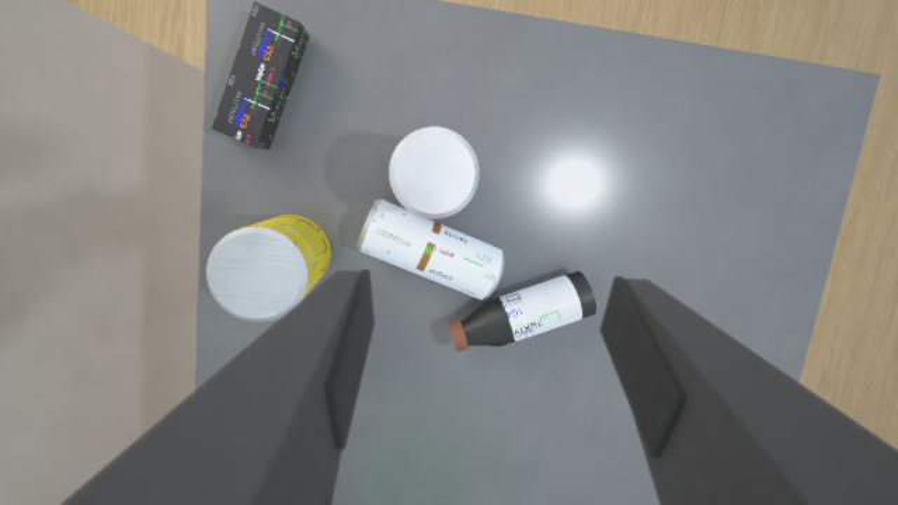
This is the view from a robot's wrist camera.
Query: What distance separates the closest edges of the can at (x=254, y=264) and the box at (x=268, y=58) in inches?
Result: 2.5
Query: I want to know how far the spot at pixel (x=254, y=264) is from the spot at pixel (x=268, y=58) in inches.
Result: 7.0
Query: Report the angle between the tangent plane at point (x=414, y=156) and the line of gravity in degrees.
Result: 90
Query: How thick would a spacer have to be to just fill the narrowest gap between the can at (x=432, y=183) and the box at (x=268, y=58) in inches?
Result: 4.5
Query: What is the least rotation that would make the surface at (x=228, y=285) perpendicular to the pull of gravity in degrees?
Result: 0
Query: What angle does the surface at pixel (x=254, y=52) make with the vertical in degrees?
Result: 90
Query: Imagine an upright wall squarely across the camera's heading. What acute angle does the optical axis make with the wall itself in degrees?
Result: 11
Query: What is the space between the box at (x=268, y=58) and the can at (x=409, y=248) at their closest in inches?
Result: 4.4
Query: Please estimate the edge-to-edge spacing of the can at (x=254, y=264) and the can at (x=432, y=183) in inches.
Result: 3.3
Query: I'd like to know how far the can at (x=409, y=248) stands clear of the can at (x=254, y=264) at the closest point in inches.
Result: 1.2
